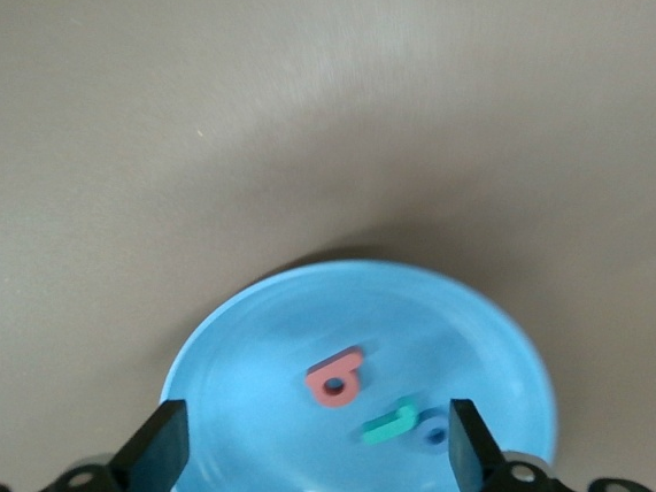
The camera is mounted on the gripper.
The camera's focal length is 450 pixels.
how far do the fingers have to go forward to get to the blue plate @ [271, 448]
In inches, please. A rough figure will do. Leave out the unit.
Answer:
3
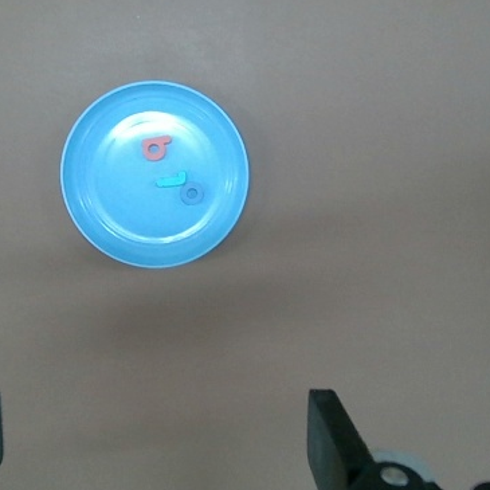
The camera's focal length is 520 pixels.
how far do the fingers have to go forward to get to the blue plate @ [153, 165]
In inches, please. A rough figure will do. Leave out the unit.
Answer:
16
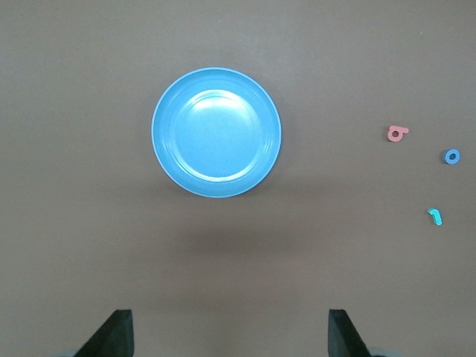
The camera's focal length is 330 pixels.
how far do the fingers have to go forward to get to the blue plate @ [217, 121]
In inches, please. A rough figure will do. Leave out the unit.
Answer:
15
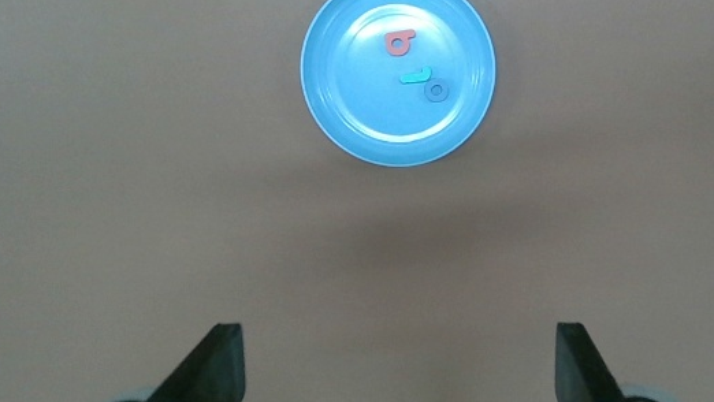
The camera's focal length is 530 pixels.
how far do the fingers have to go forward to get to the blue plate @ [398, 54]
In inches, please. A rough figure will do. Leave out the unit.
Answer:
16
